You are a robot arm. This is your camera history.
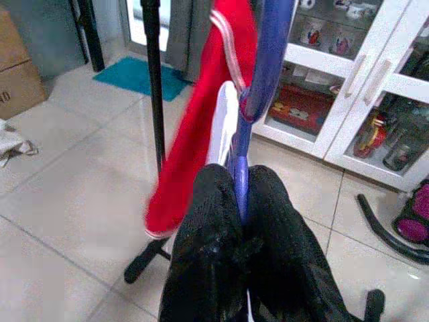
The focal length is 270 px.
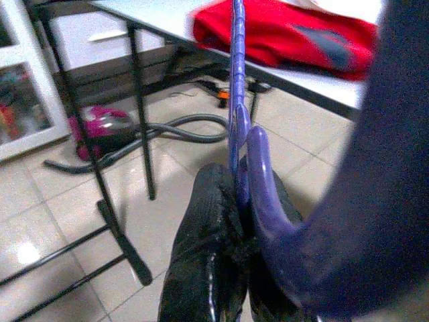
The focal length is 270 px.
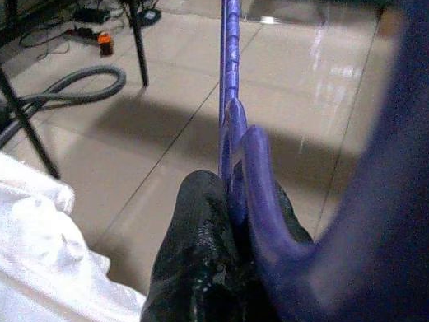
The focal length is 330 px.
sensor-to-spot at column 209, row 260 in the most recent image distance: 2.3 inches
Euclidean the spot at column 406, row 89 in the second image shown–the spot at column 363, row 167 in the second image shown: 0.6 inches
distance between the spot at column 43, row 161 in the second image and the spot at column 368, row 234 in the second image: 54.9 inches
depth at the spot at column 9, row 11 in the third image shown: 30.4 inches
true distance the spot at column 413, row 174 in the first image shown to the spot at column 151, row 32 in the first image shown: 41.7 inches
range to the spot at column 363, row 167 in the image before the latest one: 2.1 inches
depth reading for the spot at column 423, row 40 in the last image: 2.2 inches
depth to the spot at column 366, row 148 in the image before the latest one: 2.1 inches
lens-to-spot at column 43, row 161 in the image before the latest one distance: 47.3 inches
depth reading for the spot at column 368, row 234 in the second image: 2.1 inches
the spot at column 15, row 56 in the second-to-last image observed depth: 39.0 inches
